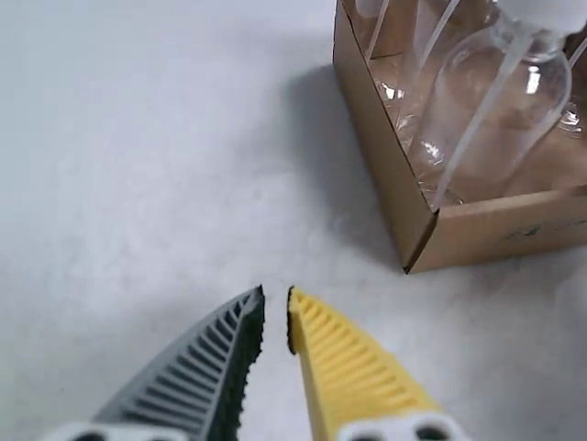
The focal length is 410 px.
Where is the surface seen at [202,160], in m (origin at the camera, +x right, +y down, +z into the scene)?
(-0.053, -0.036, 0.239)

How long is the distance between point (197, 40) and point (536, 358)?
278mm

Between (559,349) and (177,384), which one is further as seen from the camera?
(559,349)

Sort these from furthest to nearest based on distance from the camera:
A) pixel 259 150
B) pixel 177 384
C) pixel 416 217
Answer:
pixel 259 150 > pixel 416 217 > pixel 177 384

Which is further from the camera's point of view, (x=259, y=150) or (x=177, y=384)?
(x=259, y=150)

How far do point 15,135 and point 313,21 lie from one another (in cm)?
21.0

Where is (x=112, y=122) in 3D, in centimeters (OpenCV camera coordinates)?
(-11.1, -6.1, 25.3)

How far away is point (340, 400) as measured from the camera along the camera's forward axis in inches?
3.45

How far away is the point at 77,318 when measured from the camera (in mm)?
194

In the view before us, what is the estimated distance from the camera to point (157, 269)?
0.206 meters

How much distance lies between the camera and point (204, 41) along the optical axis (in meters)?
0.290

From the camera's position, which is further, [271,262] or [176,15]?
[176,15]

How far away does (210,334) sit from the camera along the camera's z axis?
0.105m

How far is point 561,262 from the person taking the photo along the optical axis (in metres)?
0.210

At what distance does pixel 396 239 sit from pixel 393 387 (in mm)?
124

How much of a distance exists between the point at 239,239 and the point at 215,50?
14.7 centimetres

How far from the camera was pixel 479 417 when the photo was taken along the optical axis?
0.582ft

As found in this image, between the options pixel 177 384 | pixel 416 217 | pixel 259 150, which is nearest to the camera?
pixel 177 384

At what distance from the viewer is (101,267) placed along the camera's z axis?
0.206 metres

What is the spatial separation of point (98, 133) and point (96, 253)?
0.265 feet

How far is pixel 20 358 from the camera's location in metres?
0.184

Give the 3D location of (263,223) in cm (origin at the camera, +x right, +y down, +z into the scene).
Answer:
(-1.6, 0.1, 22.0)

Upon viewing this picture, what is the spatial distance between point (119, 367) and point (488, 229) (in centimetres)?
17.0
